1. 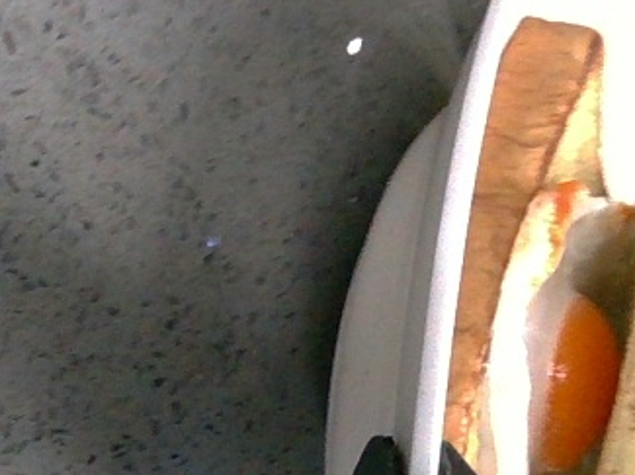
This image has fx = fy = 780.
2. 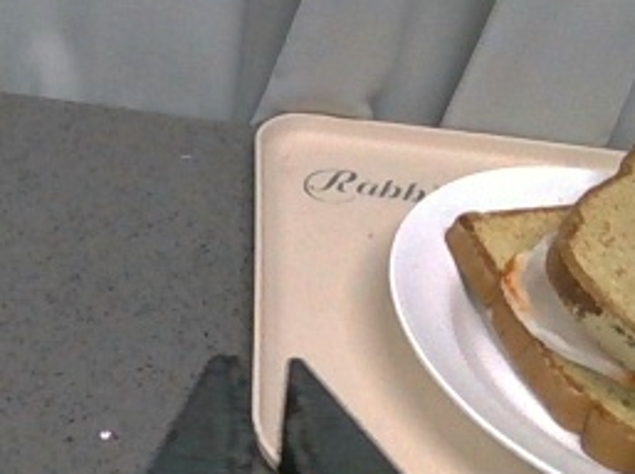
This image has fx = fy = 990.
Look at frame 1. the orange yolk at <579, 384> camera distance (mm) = 149
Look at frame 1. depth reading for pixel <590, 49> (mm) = 144
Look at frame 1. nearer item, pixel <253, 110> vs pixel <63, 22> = pixel <63, 22>
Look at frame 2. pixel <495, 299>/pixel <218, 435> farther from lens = pixel <495, 299>
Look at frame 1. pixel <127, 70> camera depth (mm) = 129
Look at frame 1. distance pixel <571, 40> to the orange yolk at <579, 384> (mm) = 64
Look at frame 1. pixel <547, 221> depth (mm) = 144
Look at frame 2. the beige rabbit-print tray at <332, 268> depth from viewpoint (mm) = 499
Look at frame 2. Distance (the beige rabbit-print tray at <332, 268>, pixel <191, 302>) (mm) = 77
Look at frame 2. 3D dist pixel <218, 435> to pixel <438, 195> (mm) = 427
